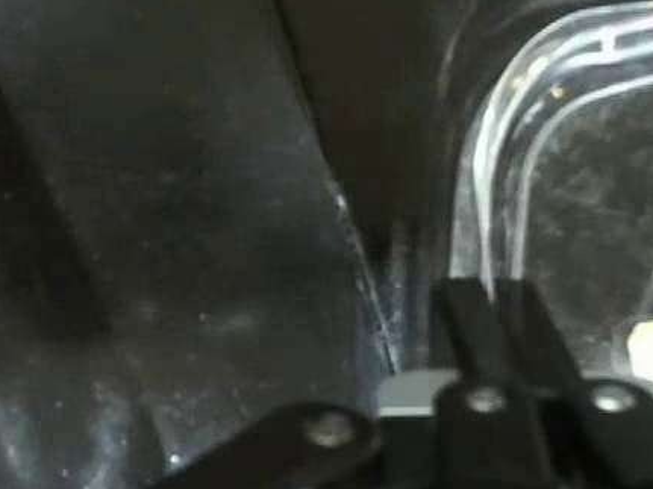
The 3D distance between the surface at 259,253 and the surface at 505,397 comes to 5.0 centimetres.
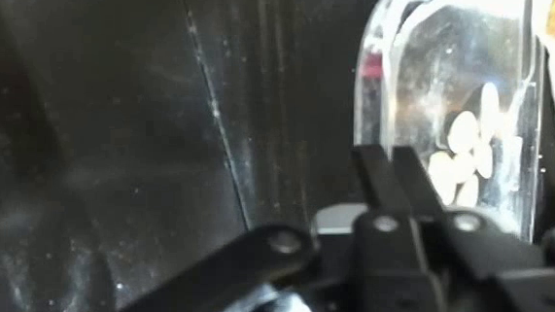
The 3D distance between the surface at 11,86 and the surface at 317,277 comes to 6.9 centimetres.
